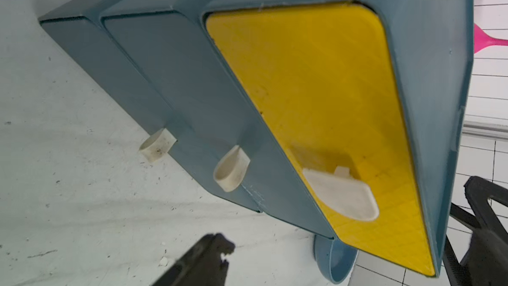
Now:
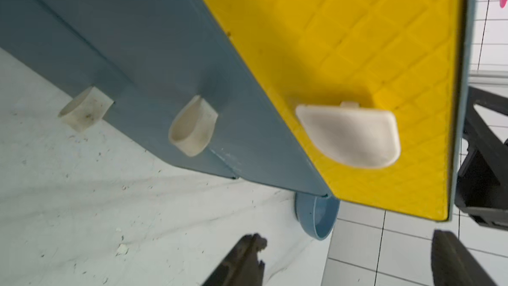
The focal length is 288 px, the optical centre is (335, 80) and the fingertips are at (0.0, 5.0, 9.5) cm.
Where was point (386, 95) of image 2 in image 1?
[366, 166]
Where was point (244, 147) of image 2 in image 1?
[268, 186]
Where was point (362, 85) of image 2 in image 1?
[349, 156]
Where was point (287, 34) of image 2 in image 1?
[298, 119]
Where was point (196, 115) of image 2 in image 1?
[234, 160]
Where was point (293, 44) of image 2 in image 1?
[301, 125]
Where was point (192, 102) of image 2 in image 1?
[232, 150]
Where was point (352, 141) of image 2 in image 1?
[342, 198]
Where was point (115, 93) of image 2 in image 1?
[178, 134]
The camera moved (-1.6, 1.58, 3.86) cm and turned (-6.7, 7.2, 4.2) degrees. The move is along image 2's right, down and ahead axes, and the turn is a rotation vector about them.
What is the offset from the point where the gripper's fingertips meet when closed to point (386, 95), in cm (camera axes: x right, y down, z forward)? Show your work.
Same point in image 1: (366, 166)
Lens distortion: small
With the camera's turn undone = (366, 166) rotated by (6.7, -7.2, -4.2) degrees = (334, 129)
Parallax in x = 334 − 386 = -52 px
Pixels from centre = 334 − 335 = -1 px
Depth = (focal length × move right − pixels from centre × move ahead) / parallax = (288 × (-1.6) − (-1) × 3.86) / (-52) = (-460.8 − (-3.86)) / (-52) = -456.94 / (-52) = 8.8 cm
Right of the camera = (x − centre x) × depth / focal length = (386 − 335) × 8.8 / 288 = 1.6 cm
Down from the camera = (y − centre y) × depth / focal length = (95 − 80) × 8.8 / 288 = 0.5 cm
Offset = (right, down, depth) − fingertips = (1.6, 0.5, 8.8) − (0.0, 5.0, 9.5) = (1.6, -4.5, -0.7) cm
Would closing now pinch that exact spot? no
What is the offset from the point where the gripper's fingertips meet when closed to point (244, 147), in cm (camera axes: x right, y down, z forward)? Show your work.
Same point in image 1: (268, 186)
Lens distortion: small, but non-square pixels can throw off triangulation
Estimated depth ≈ 16.2 cm
Right of the camera ≈ -5.1 cm
Down from the camera ≈ 3.5 cm
Offset = (right, down, depth) − fingertips = (-5.1, 3.5, 16.2) − (0.0, 5.0, 9.5) = (-5.1, -1.5, 6.7) cm
Would closing now pinch that exact spot? no
